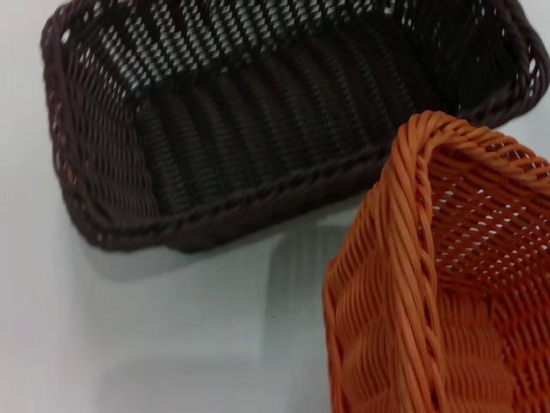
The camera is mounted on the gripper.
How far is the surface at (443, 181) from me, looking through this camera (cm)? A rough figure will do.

Roughly 28 cm.

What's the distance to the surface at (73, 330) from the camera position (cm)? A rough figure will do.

Roughly 39 cm.

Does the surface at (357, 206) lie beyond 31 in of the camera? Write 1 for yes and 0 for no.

0

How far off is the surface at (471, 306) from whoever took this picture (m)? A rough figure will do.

Roughly 0.35 m.

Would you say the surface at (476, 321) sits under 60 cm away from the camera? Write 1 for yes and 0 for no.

1

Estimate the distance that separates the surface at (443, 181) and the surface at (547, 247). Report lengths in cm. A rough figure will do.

Roughly 8 cm.

